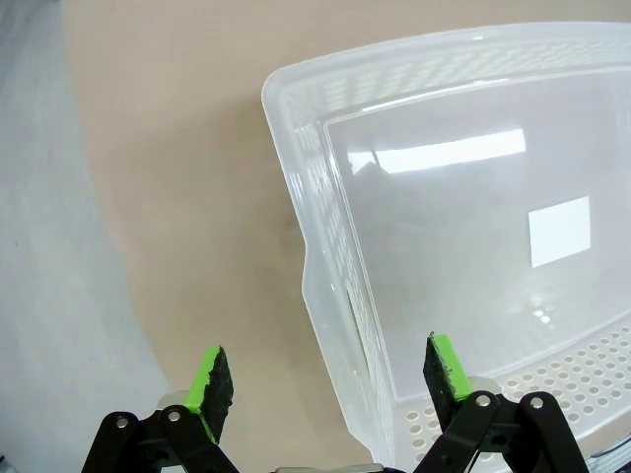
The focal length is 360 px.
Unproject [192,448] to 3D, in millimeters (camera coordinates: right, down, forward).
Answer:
(-31, 52, 76)

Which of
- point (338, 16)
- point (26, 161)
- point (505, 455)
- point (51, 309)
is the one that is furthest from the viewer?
point (51, 309)

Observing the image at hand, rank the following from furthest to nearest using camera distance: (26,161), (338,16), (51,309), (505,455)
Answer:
(51,309) → (26,161) → (338,16) → (505,455)

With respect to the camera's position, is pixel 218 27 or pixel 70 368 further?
pixel 70 368

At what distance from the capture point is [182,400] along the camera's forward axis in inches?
3.88

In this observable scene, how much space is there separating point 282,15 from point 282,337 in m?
0.182

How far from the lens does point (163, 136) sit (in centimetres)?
17.9

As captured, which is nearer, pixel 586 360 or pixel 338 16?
pixel 338 16

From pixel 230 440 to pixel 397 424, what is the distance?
4.97 inches

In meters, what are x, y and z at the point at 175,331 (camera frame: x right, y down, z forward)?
(-0.089, 0.058, 0.212)

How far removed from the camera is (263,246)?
194 mm

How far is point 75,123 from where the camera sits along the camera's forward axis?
17.8cm

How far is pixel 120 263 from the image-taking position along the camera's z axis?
0.663 feet

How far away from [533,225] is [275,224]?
0.150 meters

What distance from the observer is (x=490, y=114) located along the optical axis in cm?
16.9

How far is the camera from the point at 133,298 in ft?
0.683

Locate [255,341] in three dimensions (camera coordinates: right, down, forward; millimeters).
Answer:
(-36, 61, 211)

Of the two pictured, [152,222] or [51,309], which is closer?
[152,222]

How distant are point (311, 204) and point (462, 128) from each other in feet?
0.353

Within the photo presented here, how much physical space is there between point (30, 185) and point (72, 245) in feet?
0.195

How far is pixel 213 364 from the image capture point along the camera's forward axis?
117 millimetres

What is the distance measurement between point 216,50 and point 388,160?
108 millimetres

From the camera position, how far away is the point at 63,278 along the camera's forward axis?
9.05 inches
